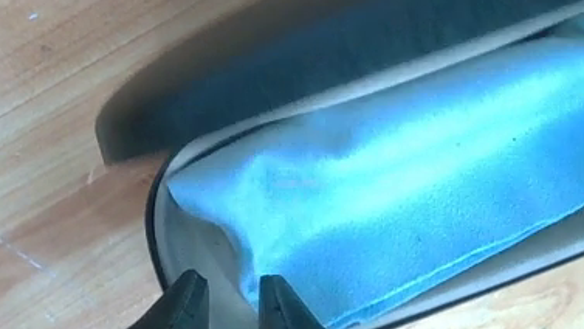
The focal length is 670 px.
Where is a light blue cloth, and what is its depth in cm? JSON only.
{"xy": [392, 185], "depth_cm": 15.8}
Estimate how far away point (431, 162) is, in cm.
15.8
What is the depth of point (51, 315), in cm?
16.9
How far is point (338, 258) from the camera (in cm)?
15.9
